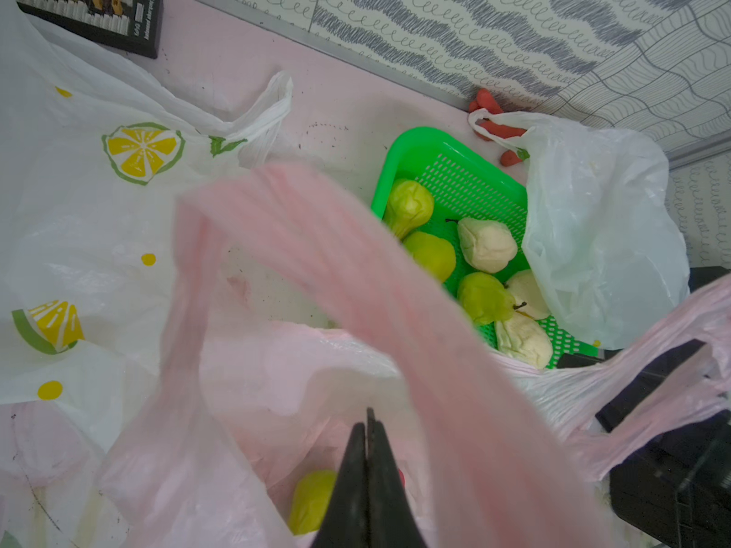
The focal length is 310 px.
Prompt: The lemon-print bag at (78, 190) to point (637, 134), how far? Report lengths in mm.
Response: The distance is about 665 mm.

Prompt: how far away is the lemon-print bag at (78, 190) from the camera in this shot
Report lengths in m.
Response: Maybe 0.250 m.

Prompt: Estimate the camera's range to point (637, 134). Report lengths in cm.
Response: Close to 43.6 cm.

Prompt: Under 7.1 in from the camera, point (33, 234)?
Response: No

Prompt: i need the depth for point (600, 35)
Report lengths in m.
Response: It's about 0.411 m away.

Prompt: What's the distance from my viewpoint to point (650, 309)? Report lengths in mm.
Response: 396 mm.

